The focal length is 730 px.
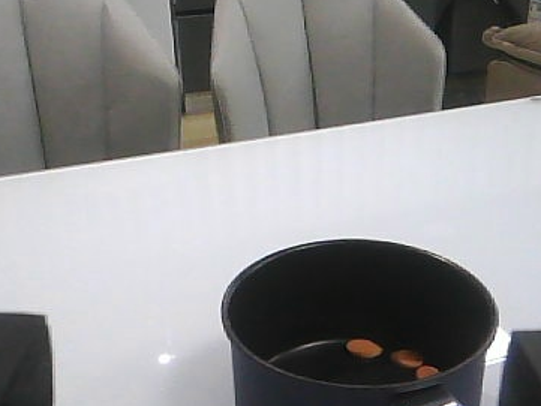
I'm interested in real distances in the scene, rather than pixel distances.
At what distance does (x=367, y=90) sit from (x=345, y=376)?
3.361 feet

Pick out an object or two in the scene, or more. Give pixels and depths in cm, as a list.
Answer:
- ham [408,358]: 52.3 cm

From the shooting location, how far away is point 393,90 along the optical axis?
1451 mm

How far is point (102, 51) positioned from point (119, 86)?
0.223 ft

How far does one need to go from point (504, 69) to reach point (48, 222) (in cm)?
145.2

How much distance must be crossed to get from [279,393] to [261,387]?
0.55 inches

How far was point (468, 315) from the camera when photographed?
468mm

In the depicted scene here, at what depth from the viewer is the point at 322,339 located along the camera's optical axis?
547 millimetres

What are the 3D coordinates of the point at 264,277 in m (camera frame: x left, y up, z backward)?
(0.004, -0.052, -0.506)

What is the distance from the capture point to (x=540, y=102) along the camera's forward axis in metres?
1.094

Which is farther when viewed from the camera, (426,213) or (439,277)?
(426,213)

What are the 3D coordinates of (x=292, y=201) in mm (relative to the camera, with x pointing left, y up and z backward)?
(-25, 2, -805)

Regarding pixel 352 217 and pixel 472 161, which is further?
pixel 472 161

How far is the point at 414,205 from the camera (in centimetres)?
78.3

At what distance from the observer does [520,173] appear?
2.813 ft

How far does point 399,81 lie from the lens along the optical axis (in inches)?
56.71

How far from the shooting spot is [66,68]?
133.4 centimetres

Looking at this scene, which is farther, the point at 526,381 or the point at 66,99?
the point at 66,99
